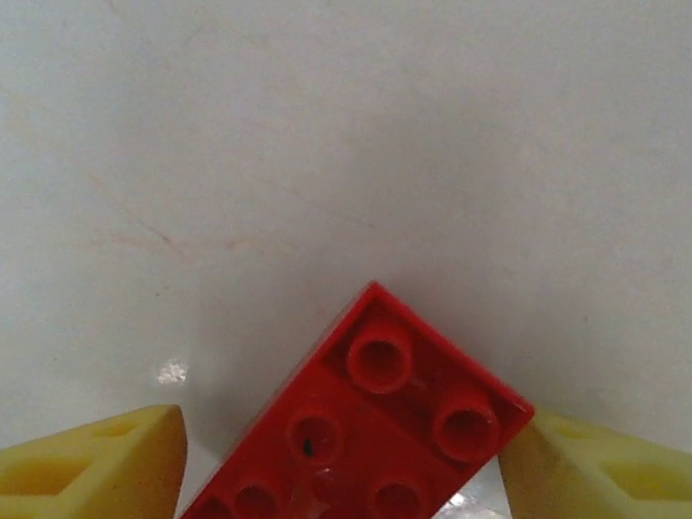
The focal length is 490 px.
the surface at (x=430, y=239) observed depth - 8.9 cm.
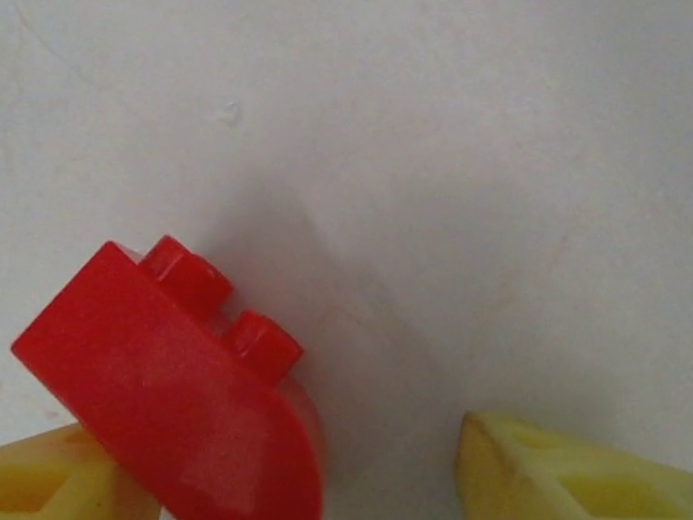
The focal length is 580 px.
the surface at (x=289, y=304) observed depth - 10.1 cm.
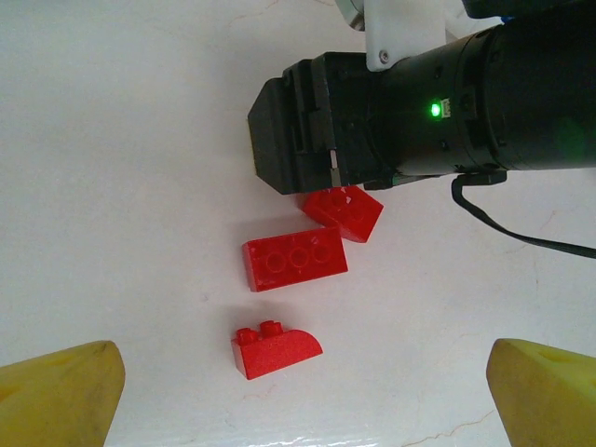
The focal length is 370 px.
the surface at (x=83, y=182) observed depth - 21.8 cm.
